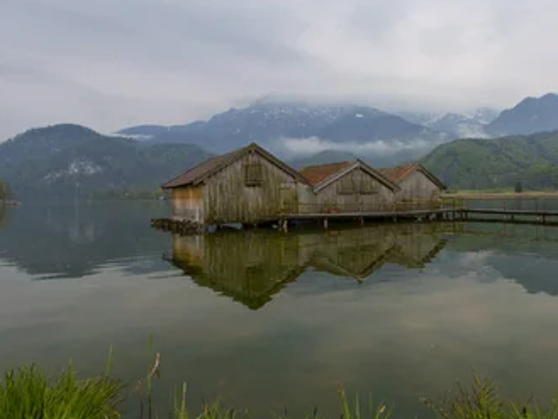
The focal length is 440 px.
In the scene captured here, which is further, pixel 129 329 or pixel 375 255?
pixel 375 255

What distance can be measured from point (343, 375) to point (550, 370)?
165 inches

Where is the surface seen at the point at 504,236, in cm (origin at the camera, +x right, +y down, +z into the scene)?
(1709, 206, 3341)

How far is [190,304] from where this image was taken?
14.5 meters

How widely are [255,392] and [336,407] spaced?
5.07 ft

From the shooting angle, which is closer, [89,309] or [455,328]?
[455,328]

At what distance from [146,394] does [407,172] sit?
141 feet

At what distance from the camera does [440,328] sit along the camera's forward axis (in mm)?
11643

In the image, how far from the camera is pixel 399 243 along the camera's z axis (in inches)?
1137

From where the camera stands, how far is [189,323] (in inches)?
488

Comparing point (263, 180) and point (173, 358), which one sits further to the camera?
point (263, 180)

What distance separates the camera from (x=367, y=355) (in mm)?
9787

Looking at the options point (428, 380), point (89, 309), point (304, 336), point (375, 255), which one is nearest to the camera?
point (428, 380)

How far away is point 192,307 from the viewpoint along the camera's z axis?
46.1 feet

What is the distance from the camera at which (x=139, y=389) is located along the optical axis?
8.32 m

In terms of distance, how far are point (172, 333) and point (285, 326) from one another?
299 cm

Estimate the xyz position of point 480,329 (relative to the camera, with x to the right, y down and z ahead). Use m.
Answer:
(5.24, 3.13, 11.50)

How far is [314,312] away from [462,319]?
413 cm

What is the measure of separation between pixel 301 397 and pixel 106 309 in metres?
8.51

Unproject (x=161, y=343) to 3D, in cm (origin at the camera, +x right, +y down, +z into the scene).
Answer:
(-287, 328, 1078)

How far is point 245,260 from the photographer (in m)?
22.8

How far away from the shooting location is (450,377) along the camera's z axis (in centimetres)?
867

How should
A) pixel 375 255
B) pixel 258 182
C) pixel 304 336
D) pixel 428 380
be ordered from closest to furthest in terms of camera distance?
1. pixel 428 380
2. pixel 304 336
3. pixel 375 255
4. pixel 258 182
